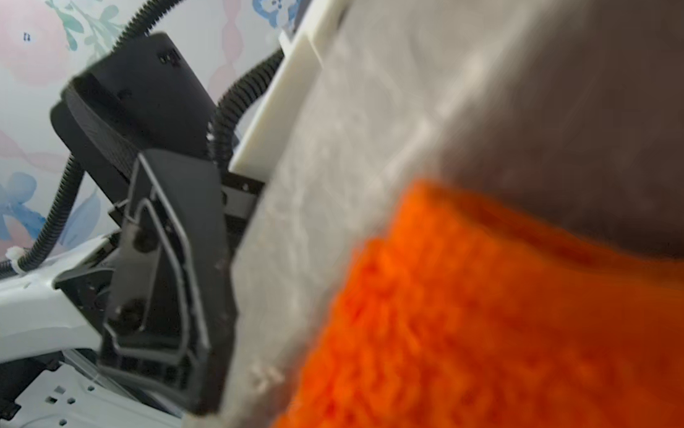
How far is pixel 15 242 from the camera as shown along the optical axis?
2.125 ft

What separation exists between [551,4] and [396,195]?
21mm

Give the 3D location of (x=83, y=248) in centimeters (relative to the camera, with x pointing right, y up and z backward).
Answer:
(-16.8, -2.4, -30.0)

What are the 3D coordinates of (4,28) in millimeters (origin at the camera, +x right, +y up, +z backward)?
(-395, 199, -581)

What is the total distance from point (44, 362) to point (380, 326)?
45.9cm

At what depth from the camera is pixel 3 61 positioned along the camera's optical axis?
590 mm

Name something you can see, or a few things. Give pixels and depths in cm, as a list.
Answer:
- eyeglass case (472, 104): 3.7 cm

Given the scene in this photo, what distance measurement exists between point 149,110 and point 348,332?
0.196m

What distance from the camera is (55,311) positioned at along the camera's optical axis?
0.937ft

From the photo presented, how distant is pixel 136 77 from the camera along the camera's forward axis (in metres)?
0.213

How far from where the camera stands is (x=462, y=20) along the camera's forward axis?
3.9 cm

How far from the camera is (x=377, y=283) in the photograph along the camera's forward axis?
4.5 centimetres

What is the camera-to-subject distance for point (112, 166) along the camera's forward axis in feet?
0.730

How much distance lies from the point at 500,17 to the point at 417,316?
27 millimetres

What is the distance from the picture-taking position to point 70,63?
23.34 inches
